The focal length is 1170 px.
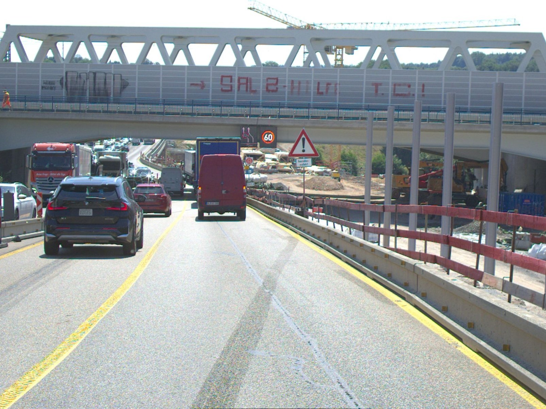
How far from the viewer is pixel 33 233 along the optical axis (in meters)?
30.1

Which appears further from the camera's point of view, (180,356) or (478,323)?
(478,323)

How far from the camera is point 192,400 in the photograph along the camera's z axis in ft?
26.6

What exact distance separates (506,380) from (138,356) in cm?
323

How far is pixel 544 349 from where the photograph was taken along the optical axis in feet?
28.3

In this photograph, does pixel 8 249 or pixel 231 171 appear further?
pixel 231 171

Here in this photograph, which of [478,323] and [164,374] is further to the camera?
[478,323]

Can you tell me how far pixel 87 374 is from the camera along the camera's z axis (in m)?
9.19

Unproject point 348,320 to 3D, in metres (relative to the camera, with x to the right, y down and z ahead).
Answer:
(0.84, 1.28, 12.92)

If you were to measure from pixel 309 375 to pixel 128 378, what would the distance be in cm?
144

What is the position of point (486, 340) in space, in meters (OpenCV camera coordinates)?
(1.91, 1.21, 10.49)

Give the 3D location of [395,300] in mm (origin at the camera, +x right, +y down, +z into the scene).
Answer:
(1575, 1233, 15058)

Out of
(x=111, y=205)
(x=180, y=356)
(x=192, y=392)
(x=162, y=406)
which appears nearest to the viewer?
(x=162, y=406)

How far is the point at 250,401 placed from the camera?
8211 millimetres

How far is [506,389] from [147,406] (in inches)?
105

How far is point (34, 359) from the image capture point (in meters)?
10.00

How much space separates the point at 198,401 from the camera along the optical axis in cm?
811

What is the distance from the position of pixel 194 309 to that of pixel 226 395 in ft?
18.1

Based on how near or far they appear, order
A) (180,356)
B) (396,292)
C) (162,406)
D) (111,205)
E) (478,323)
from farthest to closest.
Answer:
1. (111,205)
2. (396,292)
3. (478,323)
4. (180,356)
5. (162,406)

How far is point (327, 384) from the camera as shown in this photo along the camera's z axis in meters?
8.91

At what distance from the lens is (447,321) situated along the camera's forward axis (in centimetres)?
1256

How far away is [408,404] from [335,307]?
20.7 ft

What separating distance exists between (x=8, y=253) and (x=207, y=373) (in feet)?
49.9
